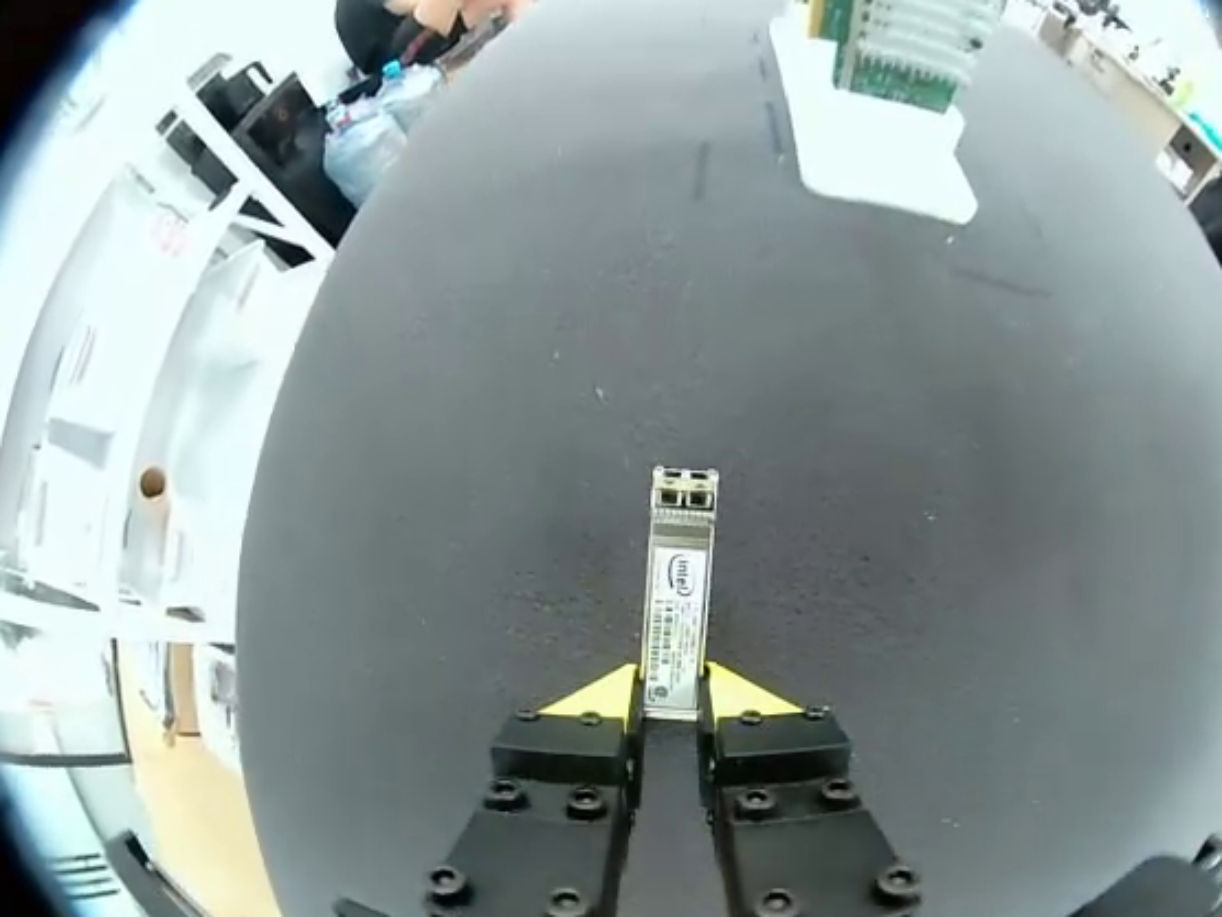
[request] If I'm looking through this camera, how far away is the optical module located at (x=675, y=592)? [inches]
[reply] The optical module located at (x=675, y=592) sits about 4.0 inches away.
